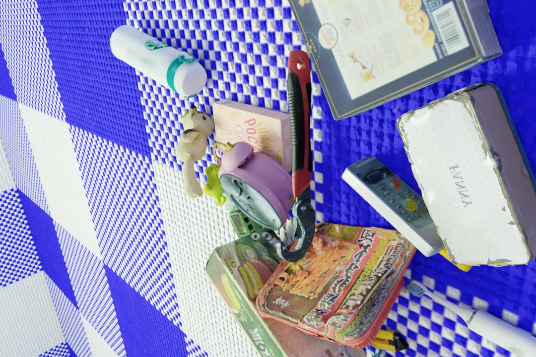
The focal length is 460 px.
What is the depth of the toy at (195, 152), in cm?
76.9
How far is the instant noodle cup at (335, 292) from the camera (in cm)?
58.0
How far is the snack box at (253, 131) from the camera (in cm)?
70.1
